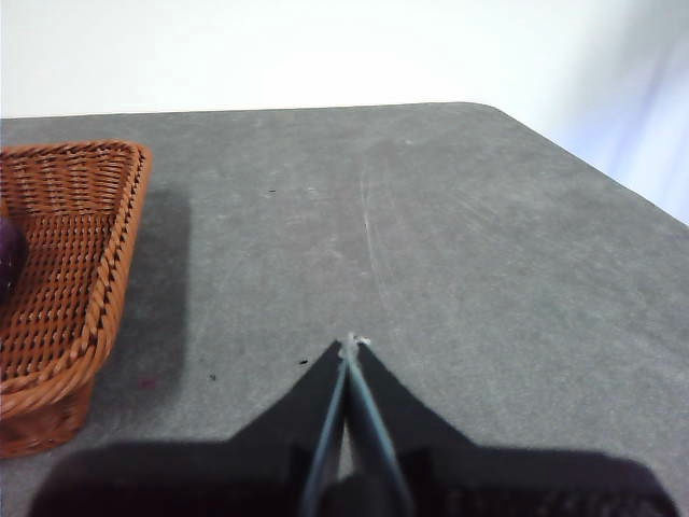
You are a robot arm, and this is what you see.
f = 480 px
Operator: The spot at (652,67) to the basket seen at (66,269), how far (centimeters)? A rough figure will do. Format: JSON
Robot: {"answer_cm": 90}
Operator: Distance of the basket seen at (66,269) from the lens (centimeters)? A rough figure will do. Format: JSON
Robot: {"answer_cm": 35}
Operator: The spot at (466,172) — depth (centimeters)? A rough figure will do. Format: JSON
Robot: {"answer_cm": 56}
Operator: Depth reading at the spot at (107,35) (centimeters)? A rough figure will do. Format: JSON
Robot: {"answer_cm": 62}
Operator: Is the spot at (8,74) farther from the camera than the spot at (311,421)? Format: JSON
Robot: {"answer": true}
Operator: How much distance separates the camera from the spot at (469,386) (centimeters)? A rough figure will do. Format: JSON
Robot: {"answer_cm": 29}
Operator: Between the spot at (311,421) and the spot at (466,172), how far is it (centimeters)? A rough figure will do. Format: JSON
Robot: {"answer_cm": 51}
